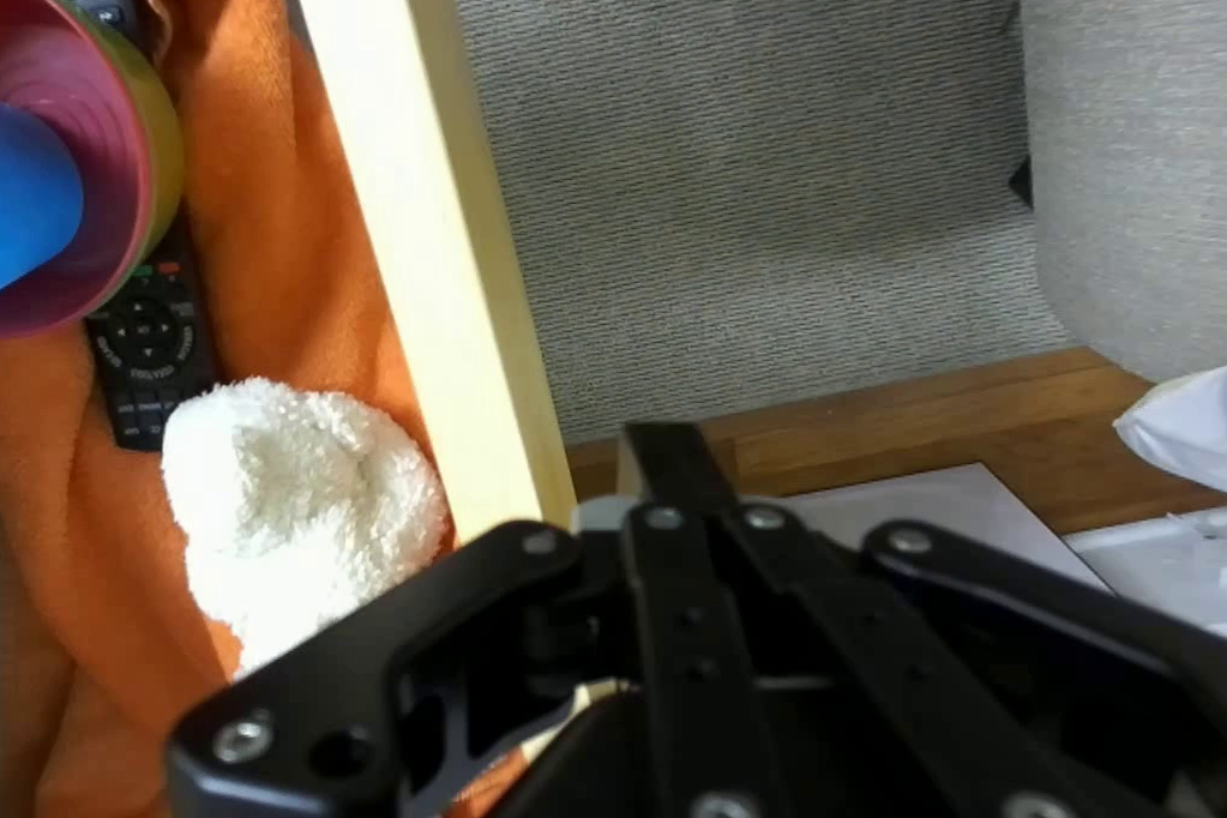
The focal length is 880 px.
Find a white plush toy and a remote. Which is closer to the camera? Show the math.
White plush toy: at (301, 480), depth ≈ 32.4 cm
Remote: at (146, 330), depth ≈ 35.8 cm
Depths: 32.4 < 35.8
Closer to the camera: white plush toy
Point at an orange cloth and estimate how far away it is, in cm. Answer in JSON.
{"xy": [114, 657], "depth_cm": 42.5}
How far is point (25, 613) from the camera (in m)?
0.47
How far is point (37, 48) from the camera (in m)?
0.31
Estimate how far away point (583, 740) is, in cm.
8.8
